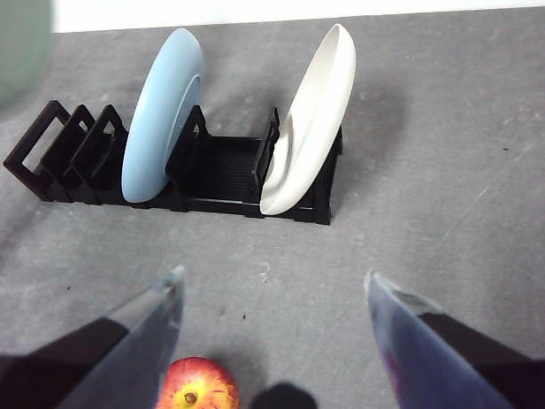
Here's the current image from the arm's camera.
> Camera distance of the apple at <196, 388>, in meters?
0.314 m
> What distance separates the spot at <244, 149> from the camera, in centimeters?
53.1 cm
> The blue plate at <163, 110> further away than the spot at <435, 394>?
Yes
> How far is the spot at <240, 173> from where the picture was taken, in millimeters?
512 mm
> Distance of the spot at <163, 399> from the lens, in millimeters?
315 mm
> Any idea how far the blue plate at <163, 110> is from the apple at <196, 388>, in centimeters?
23.9 cm
